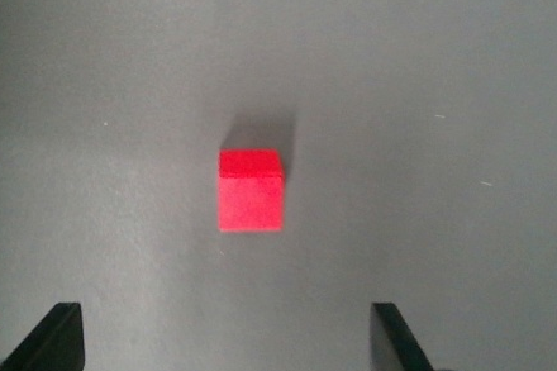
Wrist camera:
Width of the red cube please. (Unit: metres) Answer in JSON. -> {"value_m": 0.034}
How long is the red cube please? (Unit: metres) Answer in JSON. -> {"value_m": 0.049}
